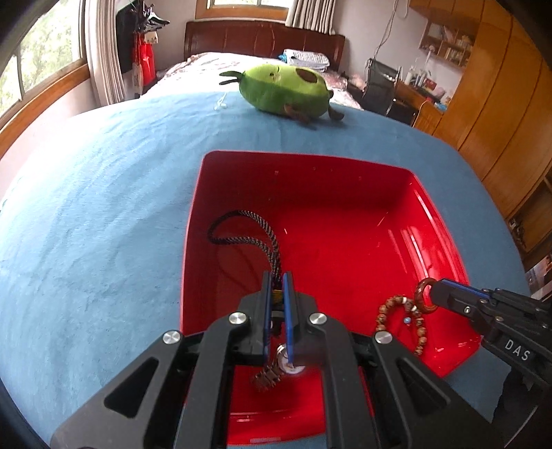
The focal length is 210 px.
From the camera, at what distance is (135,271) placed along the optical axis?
0.173m

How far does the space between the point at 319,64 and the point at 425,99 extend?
3.829 ft

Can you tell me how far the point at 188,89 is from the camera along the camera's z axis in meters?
1.167

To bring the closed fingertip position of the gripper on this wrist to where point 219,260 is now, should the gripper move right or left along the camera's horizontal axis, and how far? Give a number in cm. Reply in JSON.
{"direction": "left", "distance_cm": 5.5}

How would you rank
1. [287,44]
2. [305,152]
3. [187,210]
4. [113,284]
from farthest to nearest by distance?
[287,44] → [305,152] → [187,210] → [113,284]

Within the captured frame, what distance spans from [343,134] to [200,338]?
1.350 feet

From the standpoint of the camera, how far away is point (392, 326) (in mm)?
178

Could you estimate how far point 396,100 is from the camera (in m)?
1.568

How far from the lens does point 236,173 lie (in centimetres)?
21.0

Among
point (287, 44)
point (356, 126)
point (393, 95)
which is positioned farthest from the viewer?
point (287, 44)

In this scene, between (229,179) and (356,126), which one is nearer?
(229,179)

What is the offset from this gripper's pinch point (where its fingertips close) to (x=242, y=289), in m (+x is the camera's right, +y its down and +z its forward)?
(-0.031, 0.022, 0.054)

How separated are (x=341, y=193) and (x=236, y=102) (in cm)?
31.8

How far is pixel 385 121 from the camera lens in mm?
483

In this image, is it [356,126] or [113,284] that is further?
[356,126]

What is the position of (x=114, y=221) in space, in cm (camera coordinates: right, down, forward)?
(-19.3, -0.7, 19.9)

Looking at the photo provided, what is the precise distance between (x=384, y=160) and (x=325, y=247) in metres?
0.247

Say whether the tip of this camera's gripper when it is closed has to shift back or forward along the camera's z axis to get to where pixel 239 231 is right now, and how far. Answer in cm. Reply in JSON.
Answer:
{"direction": "forward", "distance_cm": 8.9}

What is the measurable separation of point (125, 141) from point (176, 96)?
20.9 centimetres

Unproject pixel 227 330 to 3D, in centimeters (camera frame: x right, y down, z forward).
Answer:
(-1.9, 3.9, 7.2)

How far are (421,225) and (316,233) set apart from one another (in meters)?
0.135

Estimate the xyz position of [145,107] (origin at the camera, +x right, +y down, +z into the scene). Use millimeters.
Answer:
(-311, -282, 373)

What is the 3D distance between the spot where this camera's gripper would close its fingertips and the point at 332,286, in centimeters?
9.1

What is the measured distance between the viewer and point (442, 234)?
18.3 cm

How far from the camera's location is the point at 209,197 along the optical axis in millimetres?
201

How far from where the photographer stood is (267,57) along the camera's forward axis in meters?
1.807
